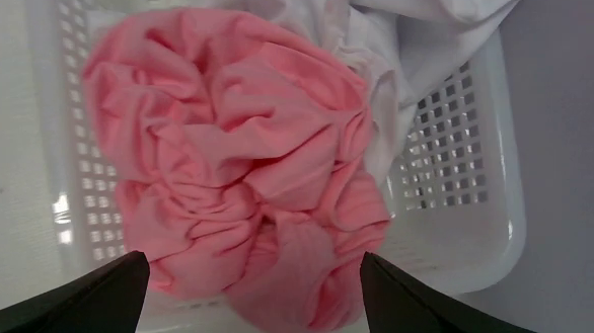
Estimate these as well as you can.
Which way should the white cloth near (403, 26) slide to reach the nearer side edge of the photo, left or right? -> right
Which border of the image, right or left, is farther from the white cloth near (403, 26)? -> left
